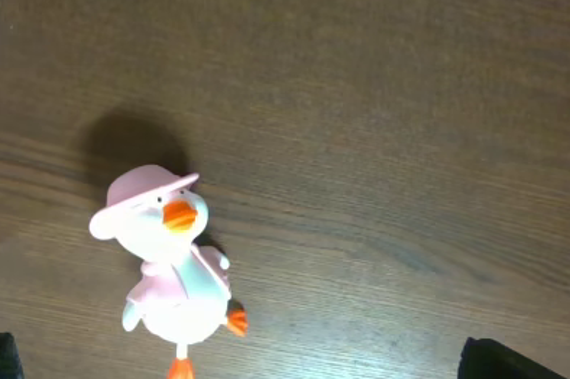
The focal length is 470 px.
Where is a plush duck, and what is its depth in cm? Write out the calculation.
Pixel: (152, 217)
Endpoints: (133, 170), (192, 342)
Size in pixels = √((192 - 133)² + (342 - 170)²) = 182 px
Real size ≈ 10.3 cm
Distance = focal length × real size / size in pixels = 470 × 10.3 / 182 = 26.6 cm
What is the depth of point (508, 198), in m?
0.317
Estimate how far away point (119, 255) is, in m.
0.300
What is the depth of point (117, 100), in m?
0.288
